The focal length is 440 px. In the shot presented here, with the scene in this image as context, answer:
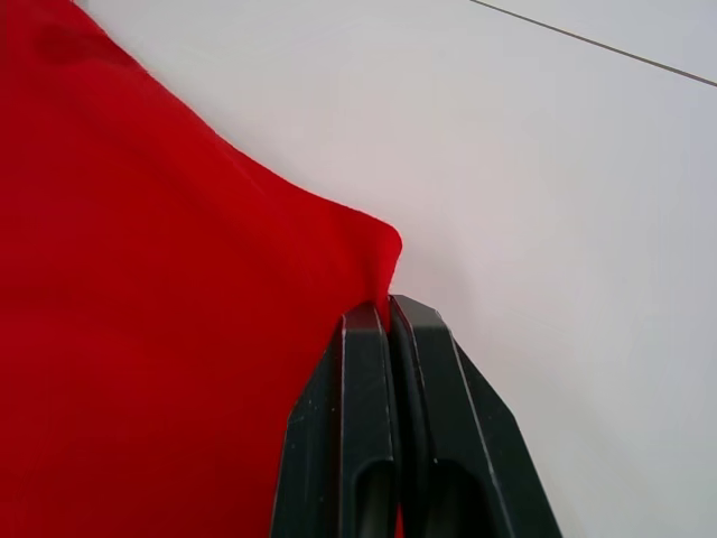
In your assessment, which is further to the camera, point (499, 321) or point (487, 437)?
point (499, 321)

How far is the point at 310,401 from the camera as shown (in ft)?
0.212

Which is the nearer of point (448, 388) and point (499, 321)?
point (448, 388)

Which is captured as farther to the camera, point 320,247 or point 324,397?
point 320,247

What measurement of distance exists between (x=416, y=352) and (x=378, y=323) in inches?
0.43

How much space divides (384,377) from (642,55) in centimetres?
19.4

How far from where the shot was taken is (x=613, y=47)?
0.187 meters

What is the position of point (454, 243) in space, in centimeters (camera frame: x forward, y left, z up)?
(13.2, -2.8, 0.6)

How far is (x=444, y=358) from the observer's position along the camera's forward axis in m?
0.067

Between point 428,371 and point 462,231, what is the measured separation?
7.8 cm

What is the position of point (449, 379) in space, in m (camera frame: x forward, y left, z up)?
(0.065, -0.013, -0.017)

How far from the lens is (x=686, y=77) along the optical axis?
0.173 m

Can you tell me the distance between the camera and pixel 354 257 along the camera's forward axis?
4.47 inches

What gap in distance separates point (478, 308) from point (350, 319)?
0.056 m

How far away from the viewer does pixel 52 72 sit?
0.182 meters

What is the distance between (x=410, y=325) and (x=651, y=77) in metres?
0.172

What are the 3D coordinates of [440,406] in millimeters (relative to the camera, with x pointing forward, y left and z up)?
(61, -11, -20)

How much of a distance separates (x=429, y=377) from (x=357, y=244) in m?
0.056

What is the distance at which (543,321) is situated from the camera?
0.121m

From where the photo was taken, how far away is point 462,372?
2.60 inches

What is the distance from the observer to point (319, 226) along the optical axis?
12.0cm
